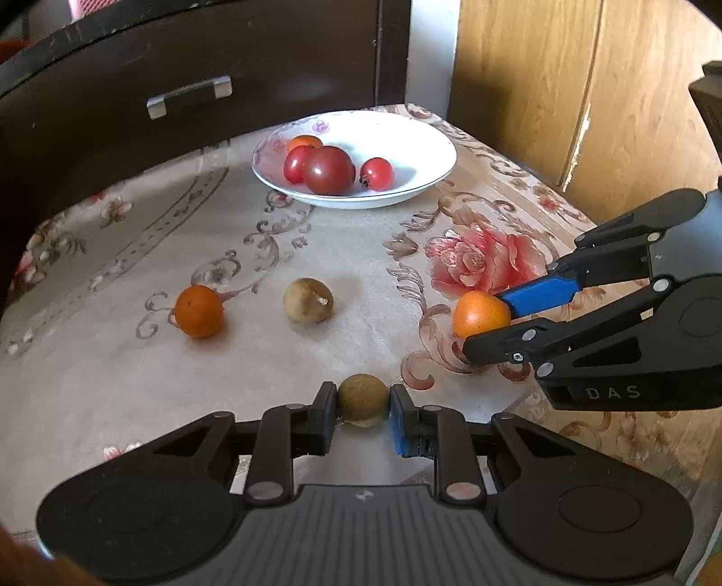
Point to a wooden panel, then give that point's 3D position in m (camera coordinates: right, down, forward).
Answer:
(586, 89), at (0.469, -0.467, 0.466)

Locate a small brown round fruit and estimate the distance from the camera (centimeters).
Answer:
(363,399), 14.2 centimeters

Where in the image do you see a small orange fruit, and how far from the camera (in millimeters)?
[199,311], 177 millimeters

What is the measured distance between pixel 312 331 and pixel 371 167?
0.482 feet

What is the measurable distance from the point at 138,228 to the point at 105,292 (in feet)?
0.258

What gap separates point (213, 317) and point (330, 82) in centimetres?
31.9

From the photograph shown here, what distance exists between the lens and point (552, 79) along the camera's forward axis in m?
0.525

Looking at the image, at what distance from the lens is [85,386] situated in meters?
0.158

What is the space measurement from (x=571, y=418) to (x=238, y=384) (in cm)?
18.9

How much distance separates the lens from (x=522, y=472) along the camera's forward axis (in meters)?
0.063

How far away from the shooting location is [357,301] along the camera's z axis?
21.0 centimetres

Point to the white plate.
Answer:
[424,149]

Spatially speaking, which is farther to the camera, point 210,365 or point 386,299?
point 386,299

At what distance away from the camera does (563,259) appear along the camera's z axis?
0.156 meters

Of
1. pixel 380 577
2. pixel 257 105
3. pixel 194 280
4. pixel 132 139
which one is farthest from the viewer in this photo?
pixel 257 105

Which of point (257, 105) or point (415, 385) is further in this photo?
point (257, 105)

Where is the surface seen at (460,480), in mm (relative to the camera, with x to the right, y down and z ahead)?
(21, 37, 64)

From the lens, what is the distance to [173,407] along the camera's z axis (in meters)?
0.160

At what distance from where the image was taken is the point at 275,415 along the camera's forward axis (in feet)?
0.320

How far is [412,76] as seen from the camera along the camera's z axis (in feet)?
2.454

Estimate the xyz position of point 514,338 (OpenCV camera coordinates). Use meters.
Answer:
(0.071, 0.012, 0.145)
